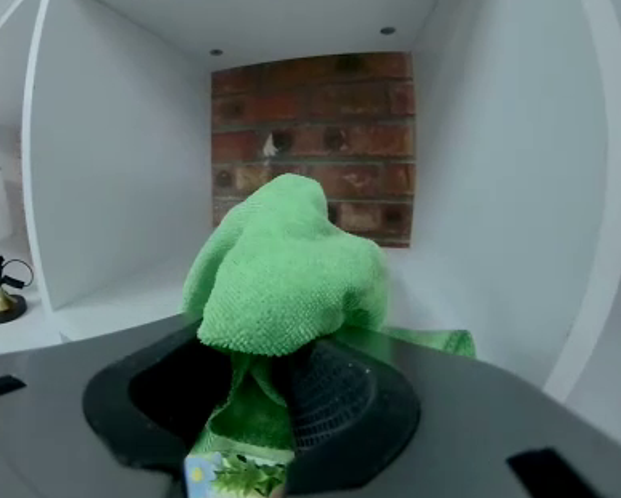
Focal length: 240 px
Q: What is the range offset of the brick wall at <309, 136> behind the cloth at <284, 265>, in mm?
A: Along the optical axis, the brick wall at <309, 136> is offset behind the cloth at <284, 265> by 258 mm.
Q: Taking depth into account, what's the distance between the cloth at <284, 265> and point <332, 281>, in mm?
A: The straight-line distance between the cloth at <284, 265> and point <332, 281> is 18 mm.
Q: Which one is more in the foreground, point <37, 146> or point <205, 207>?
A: Between point <205, 207> and point <37, 146>, the nearer to the camera turns out to be point <37, 146>.
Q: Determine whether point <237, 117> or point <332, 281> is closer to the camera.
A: In the depth comparison of point <237, 117> and point <332, 281>, the closer one is point <332, 281>.
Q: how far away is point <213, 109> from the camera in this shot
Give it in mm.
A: The distance from the camera to point <213, 109> is 339 mm.
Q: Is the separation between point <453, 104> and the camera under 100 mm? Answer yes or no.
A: No.
